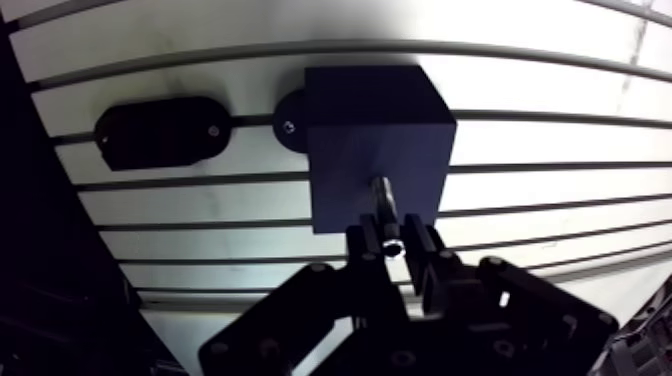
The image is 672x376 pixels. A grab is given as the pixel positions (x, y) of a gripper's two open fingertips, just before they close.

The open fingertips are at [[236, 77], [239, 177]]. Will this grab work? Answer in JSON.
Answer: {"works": false, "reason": "slips"}

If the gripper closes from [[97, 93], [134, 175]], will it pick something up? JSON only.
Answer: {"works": true}

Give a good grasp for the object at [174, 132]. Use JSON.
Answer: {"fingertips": [[104, 86], [130, 178]]}

